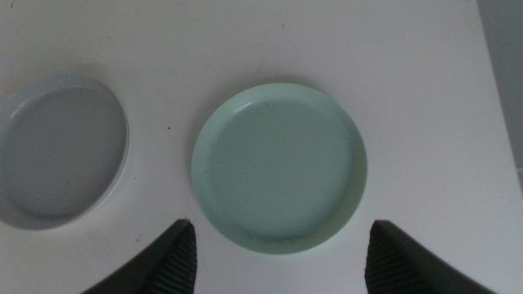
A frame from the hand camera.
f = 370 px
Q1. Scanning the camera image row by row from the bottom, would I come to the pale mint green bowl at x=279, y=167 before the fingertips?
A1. no

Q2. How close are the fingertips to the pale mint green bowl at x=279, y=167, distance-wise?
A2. 10.9 inches

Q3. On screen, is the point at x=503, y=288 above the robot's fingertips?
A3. no

